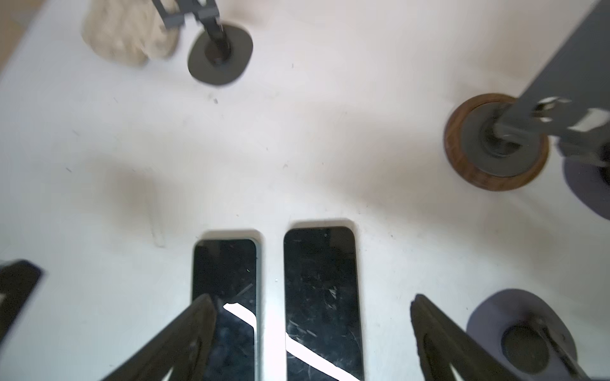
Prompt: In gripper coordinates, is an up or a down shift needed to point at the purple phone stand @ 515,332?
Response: Go down.

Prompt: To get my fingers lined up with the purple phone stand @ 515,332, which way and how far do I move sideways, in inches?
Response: I'd say 6.9 in to the right.

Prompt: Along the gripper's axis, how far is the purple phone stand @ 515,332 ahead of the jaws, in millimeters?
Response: 51 mm ahead.

